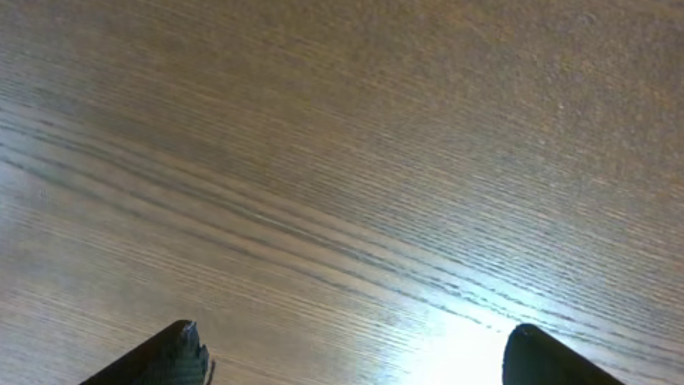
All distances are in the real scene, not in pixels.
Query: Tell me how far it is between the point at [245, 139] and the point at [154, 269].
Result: 8.8 centimetres
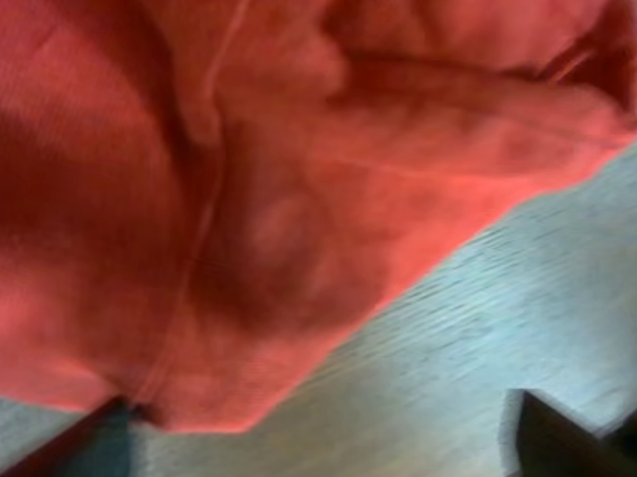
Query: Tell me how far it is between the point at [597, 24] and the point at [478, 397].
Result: 13.2 centimetres
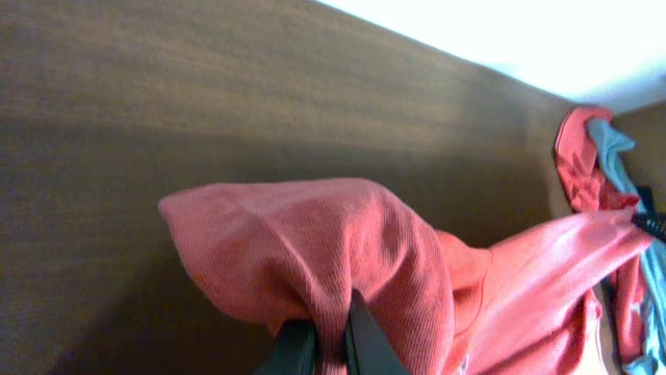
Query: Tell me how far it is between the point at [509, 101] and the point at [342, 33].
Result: 32.6 centimetres
